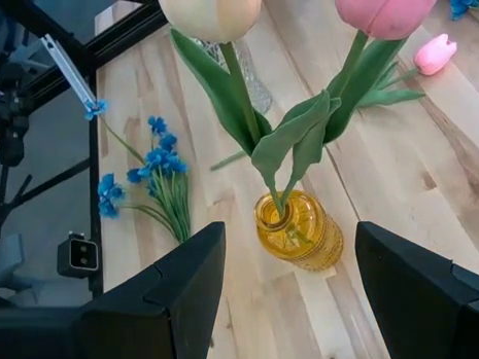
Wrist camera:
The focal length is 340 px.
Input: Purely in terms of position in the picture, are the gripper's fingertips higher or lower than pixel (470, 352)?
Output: higher
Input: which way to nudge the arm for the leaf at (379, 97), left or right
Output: right
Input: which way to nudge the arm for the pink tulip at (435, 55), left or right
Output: right
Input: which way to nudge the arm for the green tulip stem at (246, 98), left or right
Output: left
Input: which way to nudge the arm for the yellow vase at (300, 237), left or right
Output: right
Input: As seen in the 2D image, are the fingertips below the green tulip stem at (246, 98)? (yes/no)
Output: yes
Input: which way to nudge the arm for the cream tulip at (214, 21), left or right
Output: left
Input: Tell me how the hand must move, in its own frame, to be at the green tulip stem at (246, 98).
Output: left by 19 millimeters, then up by 38 millimeters, then forward by 57 millimeters
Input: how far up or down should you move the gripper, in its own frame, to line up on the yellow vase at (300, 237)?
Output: down by 87 millimeters
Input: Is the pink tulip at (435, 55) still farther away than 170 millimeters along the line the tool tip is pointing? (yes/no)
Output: yes
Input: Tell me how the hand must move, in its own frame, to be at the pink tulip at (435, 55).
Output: right by 178 millimeters, then up by 59 millimeters, then forward by 302 millimeters
